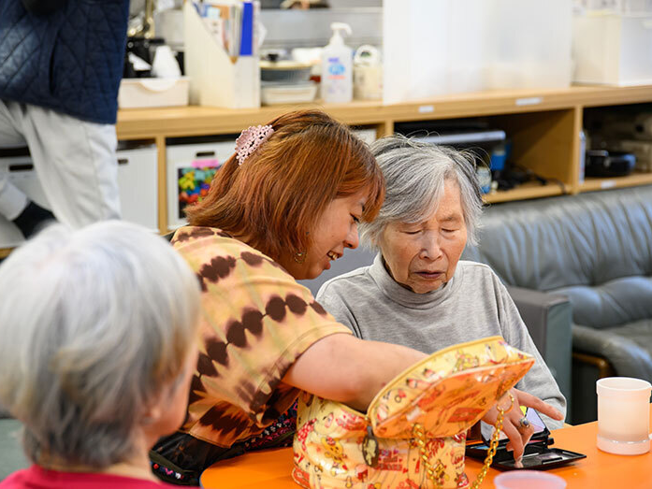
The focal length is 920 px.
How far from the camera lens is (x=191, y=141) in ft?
10.2

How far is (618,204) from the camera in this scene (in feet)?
12.5

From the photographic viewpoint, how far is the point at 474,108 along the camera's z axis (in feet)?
11.6

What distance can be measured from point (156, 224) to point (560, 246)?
156 centimetres

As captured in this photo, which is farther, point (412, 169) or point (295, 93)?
point (295, 93)

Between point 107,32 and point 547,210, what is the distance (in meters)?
1.87

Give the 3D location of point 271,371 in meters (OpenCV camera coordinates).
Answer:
(-0.07, 0.17, 1.24)

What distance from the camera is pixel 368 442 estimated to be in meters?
1.19

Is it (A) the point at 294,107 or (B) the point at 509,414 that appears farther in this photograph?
(A) the point at 294,107

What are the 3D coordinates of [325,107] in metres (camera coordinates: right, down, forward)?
(0.00, -0.47, 3.17)

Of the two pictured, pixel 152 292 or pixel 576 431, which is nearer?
pixel 152 292

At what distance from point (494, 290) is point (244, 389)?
0.79 metres

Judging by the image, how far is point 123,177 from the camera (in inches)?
113

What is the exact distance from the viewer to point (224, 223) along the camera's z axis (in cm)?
144

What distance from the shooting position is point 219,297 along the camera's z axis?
130 cm

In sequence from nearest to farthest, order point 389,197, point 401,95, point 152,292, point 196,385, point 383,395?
1. point 152,292
2. point 383,395
3. point 196,385
4. point 389,197
5. point 401,95

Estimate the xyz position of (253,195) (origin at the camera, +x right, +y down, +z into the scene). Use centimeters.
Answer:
(-11, -7, 141)

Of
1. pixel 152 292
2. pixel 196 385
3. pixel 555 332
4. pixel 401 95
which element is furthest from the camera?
pixel 401 95

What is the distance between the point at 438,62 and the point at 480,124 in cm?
30

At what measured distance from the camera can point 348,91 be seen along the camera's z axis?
11.0 ft

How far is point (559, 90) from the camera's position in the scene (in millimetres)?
3875

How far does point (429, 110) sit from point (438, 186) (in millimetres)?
1681

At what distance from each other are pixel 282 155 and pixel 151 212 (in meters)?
1.57
